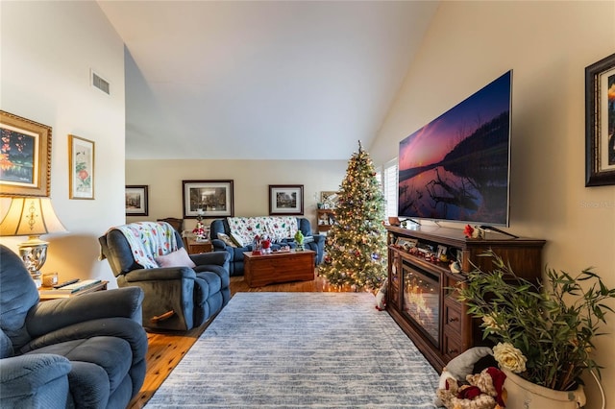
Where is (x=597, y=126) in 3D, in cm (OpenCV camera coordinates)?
(155, -42, 144)

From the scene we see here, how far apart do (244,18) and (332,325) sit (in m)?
3.72

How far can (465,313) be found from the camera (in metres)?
1.79

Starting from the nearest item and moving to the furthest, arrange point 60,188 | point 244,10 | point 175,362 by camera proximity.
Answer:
point 175,362, point 60,188, point 244,10

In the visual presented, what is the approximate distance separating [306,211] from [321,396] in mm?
5232

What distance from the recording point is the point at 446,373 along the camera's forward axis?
1.74 metres

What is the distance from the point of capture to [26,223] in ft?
6.41

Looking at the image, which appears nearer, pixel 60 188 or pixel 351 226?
pixel 60 188

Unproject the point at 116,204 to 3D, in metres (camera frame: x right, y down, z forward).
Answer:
(-2.49, 0.01, 3.49)

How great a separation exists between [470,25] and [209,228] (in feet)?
20.2

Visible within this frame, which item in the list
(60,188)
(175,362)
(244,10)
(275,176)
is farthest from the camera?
(275,176)

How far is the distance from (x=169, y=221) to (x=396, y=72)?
5.93 m

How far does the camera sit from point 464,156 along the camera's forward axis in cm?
213

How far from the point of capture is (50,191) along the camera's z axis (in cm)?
254

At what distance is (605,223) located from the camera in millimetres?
1426

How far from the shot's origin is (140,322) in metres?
1.92

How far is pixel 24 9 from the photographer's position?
2.23 meters

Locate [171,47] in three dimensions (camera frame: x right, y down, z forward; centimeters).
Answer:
(-182, -210, 358)

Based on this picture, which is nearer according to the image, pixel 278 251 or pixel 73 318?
pixel 73 318

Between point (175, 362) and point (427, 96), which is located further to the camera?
point (427, 96)

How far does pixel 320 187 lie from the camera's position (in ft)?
22.7

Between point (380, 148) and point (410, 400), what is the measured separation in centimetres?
451

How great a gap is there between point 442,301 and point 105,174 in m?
3.92
